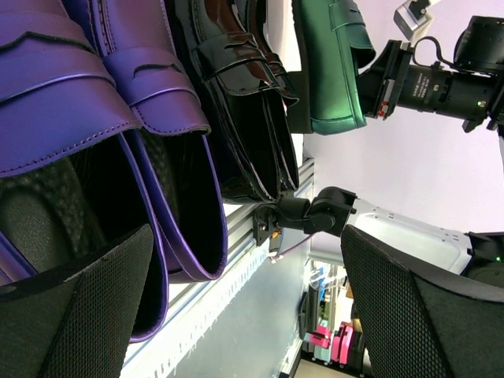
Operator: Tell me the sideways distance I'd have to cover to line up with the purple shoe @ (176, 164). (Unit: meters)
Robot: 0.062 m to the left.
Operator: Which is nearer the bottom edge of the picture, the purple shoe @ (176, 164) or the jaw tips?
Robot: The jaw tips.
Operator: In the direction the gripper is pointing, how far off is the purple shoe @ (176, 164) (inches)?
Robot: About 4.3 in.
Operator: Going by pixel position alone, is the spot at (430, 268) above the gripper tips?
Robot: No.
